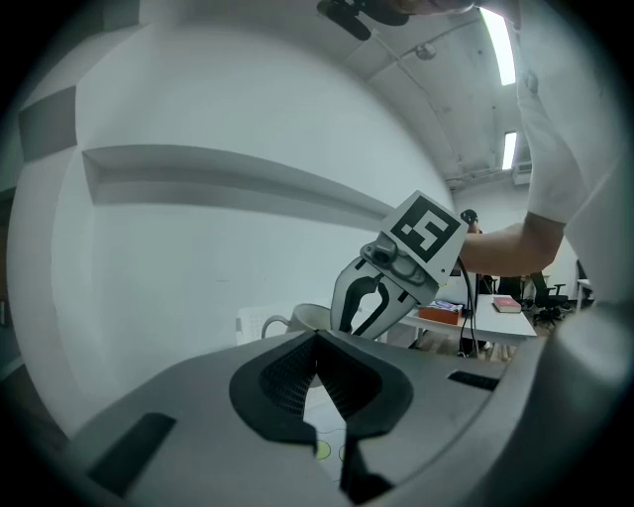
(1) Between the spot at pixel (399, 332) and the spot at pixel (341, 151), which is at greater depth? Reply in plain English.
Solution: The spot at pixel (399, 332), it's more distant.
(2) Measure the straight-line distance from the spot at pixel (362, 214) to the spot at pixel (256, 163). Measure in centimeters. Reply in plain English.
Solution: Estimated: 72.5 centimeters.
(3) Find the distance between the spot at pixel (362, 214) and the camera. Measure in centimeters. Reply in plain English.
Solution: The spot at pixel (362, 214) sits about 97.5 centimeters away.
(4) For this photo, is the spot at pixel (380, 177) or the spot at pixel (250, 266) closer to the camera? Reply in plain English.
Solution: The nearer one is the spot at pixel (250, 266).
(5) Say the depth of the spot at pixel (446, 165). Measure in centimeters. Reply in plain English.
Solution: Close to 226.8 centimeters.
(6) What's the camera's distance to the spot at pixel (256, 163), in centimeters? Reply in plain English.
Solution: About 48.6 centimeters.
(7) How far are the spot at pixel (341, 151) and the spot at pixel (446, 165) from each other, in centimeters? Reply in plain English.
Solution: Around 326.8 centimeters, point to point.
